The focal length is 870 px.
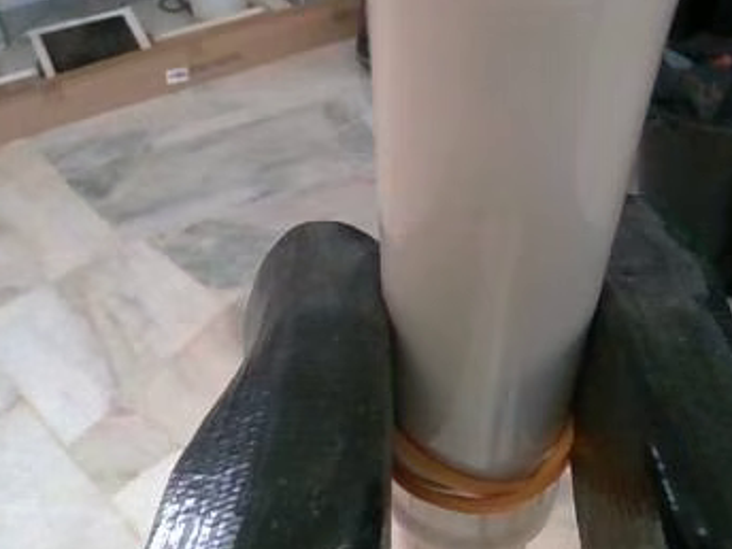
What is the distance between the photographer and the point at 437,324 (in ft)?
0.252

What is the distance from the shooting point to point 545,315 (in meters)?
0.075

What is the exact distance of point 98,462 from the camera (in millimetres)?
1102

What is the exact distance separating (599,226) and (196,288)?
130.4cm

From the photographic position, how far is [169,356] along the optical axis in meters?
1.234

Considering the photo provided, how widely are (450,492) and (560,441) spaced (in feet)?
0.042

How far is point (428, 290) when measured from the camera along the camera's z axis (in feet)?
0.247

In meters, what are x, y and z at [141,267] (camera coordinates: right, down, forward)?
(-0.356, -0.014, 1.408)

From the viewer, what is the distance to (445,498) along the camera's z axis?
92 mm

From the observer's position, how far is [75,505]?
3.463 ft

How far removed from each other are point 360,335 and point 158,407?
3.712 feet

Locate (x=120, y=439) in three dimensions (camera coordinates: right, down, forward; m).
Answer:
(-0.307, 0.206, 1.126)

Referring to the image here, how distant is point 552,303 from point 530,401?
1.3 centimetres

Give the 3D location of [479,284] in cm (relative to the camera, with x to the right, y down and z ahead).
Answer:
(1.0, 0.1, 7.2)

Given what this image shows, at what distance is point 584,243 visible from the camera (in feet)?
0.238

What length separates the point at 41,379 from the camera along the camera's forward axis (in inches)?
48.48
